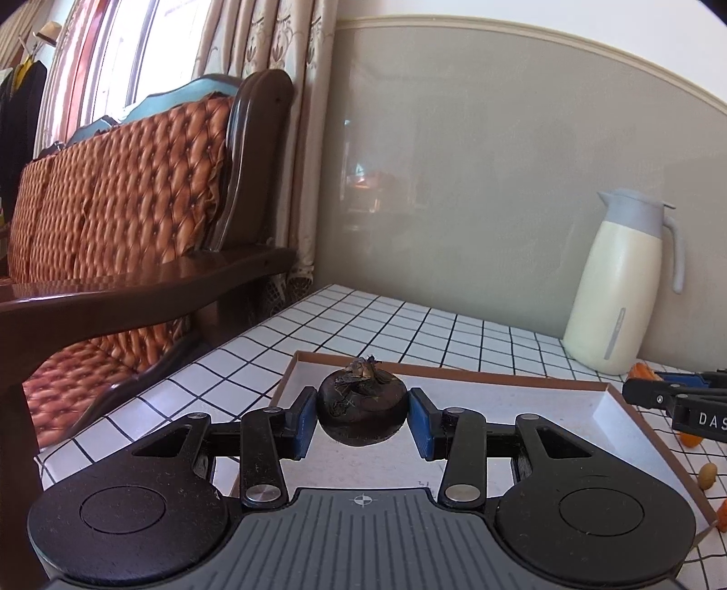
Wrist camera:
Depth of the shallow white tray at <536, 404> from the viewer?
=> Depth: 29.8 cm.
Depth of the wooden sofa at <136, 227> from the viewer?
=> Depth: 52.8 cm.
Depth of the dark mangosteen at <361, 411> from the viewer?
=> Depth: 12.5 cm.
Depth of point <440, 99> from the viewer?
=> Depth: 50.9 cm.
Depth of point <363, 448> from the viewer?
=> Depth: 25.0 cm.
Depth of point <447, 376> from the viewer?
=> Depth: 29.3 cm.
